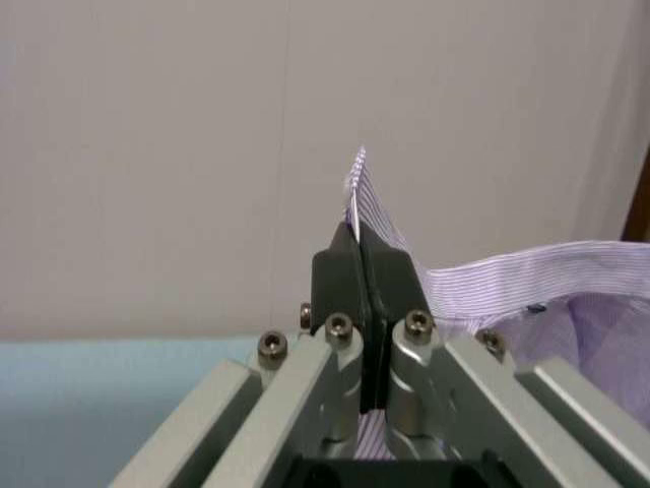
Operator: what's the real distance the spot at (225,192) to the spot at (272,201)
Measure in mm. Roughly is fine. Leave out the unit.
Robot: 77
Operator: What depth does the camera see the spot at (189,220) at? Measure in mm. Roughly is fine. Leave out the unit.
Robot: 536
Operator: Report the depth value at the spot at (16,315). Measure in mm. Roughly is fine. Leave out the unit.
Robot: 512
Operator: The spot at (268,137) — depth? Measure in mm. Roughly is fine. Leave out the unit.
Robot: 534
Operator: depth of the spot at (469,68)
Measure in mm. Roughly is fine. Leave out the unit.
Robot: 592
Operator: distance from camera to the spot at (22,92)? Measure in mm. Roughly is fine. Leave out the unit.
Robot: 492
